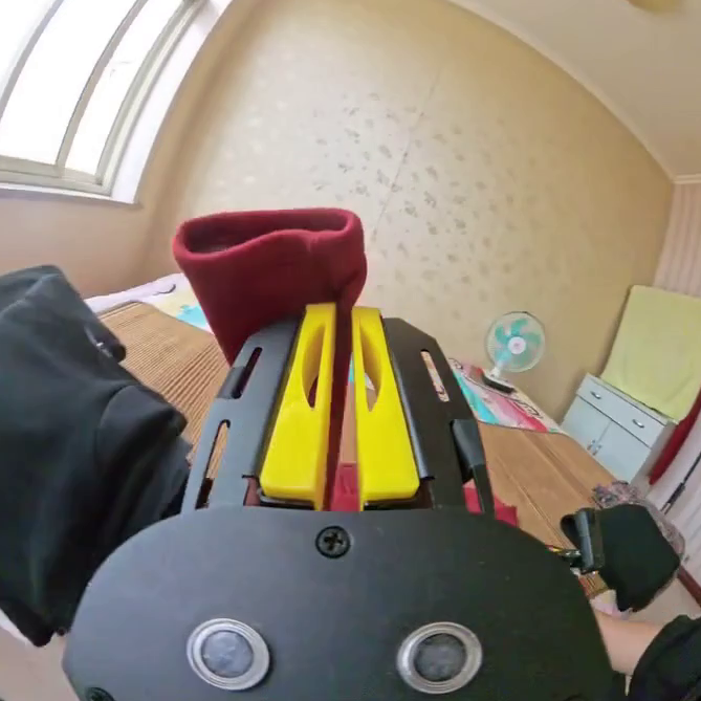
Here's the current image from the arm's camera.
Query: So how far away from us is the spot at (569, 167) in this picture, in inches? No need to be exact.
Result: Looks like 110 inches.
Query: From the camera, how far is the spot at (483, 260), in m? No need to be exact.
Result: The spot at (483, 260) sits about 3.22 metres away.
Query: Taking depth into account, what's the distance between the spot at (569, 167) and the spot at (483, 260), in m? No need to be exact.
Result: Approximately 1.92 metres.
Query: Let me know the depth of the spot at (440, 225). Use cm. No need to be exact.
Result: It's roughly 313 centimetres from the lens.
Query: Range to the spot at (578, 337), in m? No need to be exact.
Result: I'd estimate 3.47 metres.
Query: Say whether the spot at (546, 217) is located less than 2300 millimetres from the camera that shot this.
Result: no
